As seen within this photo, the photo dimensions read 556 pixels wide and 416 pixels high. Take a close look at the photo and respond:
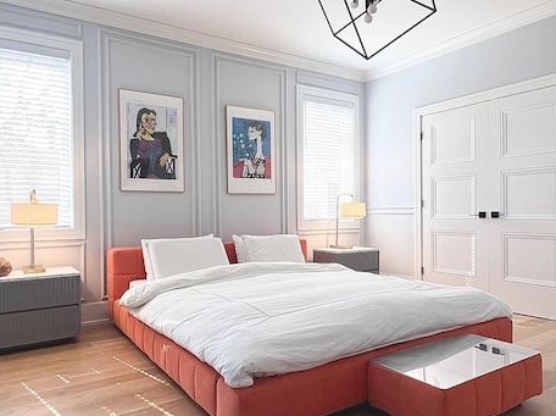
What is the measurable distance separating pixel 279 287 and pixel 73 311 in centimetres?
159

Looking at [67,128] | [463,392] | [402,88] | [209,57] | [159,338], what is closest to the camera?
[463,392]

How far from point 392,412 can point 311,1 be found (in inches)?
127

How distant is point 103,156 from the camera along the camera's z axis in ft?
13.0

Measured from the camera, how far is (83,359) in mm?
3097

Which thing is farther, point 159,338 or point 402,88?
point 402,88

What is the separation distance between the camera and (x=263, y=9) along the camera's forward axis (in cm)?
397

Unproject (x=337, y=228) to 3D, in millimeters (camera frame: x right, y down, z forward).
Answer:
(714, 246, 5508)

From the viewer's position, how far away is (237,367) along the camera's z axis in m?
1.94

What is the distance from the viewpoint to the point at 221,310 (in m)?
2.50

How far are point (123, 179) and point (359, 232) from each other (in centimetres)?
318

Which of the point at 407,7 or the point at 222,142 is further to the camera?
the point at 222,142

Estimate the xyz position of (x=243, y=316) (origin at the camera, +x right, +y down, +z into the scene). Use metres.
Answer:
(-0.18, 0.56, 2.37)

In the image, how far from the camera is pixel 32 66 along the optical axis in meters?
3.65

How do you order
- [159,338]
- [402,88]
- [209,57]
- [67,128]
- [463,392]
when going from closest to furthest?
[463,392] < [159,338] < [67,128] < [209,57] < [402,88]

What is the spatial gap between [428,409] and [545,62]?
11.5ft

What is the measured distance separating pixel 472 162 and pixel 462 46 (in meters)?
1.24

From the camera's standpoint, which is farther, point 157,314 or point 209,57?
point 209,57

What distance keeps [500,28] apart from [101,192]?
4099 millimetres

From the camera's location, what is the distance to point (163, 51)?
170 inches

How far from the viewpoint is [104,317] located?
3.99m

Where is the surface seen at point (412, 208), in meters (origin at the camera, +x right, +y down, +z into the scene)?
(1.59, -0.01, 5.37)

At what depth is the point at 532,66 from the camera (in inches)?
165
